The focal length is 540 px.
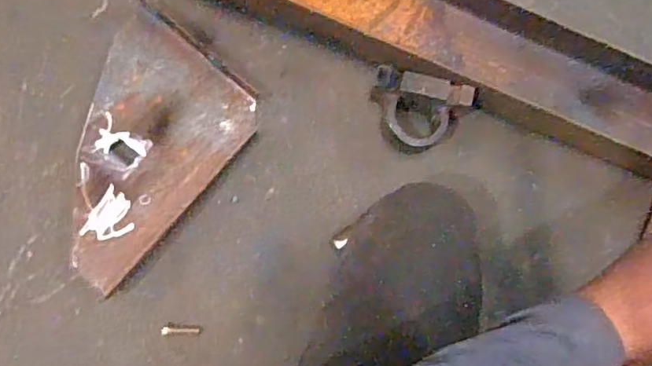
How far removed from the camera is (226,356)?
0.713 m

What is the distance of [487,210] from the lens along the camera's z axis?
771 mm

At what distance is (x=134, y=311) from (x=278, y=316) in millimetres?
184

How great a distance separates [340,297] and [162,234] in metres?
0.295

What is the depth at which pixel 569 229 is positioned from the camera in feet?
2.548

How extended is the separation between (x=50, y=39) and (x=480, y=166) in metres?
0.624

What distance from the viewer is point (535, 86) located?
723 millimetres

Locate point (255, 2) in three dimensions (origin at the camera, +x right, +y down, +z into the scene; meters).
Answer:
(-0.096, -0.250, 0.744)

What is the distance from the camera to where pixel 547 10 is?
30.39 inches

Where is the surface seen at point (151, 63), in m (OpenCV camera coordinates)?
(-0.236, -0.164, 0.740)

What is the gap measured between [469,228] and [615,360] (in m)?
0.313

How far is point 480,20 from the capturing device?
2.407ft

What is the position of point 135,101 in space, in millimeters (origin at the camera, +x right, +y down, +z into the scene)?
(-254, -110, 733)

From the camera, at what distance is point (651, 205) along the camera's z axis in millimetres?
730

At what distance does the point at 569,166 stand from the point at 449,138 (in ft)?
0.560

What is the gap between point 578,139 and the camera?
71.4 cm

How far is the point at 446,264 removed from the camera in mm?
553

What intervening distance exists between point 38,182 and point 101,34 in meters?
0.217
